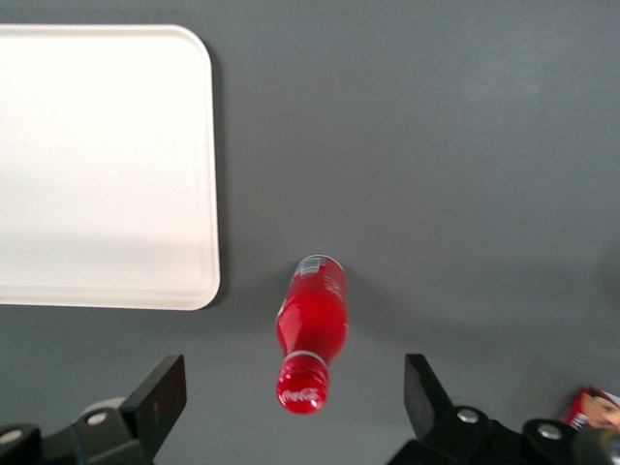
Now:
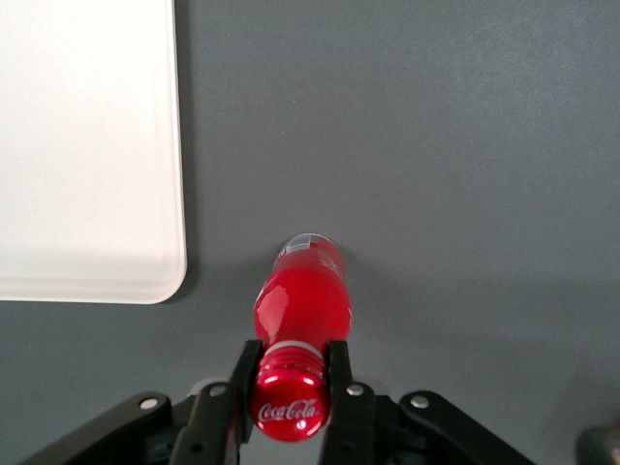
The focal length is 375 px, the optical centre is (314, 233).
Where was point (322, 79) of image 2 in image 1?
[329, 134]
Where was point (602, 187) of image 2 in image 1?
[552, 219]
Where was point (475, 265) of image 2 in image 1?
[450, 280]
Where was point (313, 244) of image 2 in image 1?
[321, 267]
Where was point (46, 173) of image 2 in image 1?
[107, 206]
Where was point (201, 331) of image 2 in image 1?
[231, 331]
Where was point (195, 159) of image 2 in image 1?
[227, 195]
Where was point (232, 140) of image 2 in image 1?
[257, 181]
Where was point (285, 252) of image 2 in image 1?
[299, 272]
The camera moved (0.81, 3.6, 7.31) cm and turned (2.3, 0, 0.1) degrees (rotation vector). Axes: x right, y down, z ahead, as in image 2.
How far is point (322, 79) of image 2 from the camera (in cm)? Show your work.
Same point in image 1: (329, 134)
Lens distortion: small
Without the rotation = (329, 134) rotated by (-2.3, 0, -0.1) degrees = (329, 150)
Shift in y = 150 − 79 = 71 px
Pixels from centre = 150 − 233 = -83 px
Depth = (focal length × move down − pixels from centre × move ahead) / shift = (375 × 3.6 − (-83) × 7.31) / 71 = (1350 − (-606.73)) / 71 = 1956.73 / 71 = 27.6 cm
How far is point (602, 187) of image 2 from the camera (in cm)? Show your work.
Same point in image 1: (552, 219)
Lens distortion: small
Without the rotation = (552, 219) rotated by (-2.3, 0, -0.1) degrees = (552, 234)
Shift in x = 552 − 602 = -50 px
Pixels from centre = 552 − 314 = 238 px
Depth = (focal length × move right − pixels from centre × move ahead) / shift = (375 × 0.81 − 238 × 7.31) / (-50) = (303.75 − 1739.78) / (-50) = -1436.03 / (-50) = 28.7 cm
